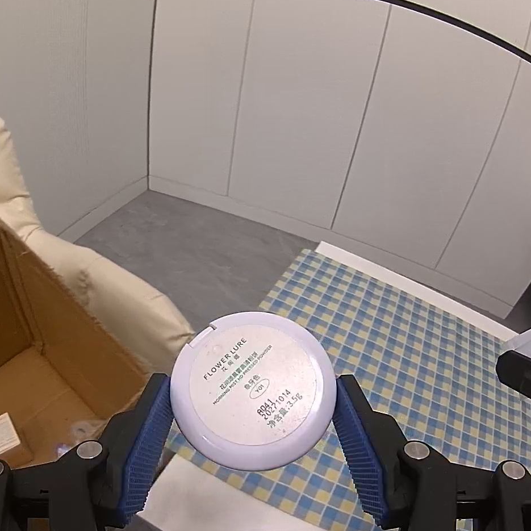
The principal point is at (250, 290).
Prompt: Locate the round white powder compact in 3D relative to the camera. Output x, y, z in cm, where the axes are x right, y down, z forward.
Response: (0.1, 3.1, 10.9)

